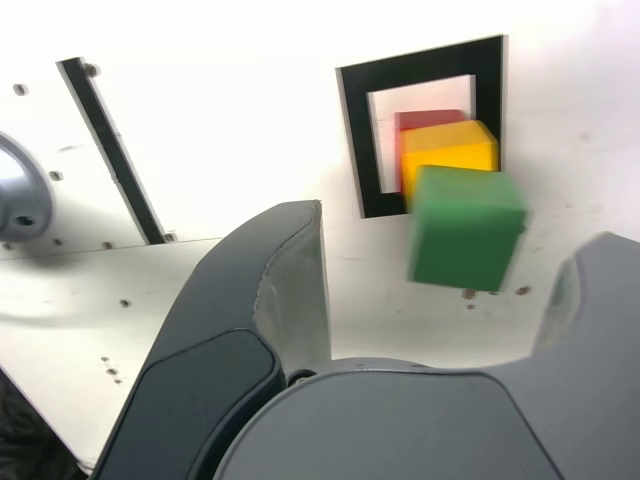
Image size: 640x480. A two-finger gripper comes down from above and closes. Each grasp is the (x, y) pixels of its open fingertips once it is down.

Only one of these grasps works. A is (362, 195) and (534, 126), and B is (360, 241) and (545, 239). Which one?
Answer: B

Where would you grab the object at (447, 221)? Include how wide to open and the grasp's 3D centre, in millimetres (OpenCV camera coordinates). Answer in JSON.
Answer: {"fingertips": [[383, 209], [530, 206]], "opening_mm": 64, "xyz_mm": [63, -15, 178]}

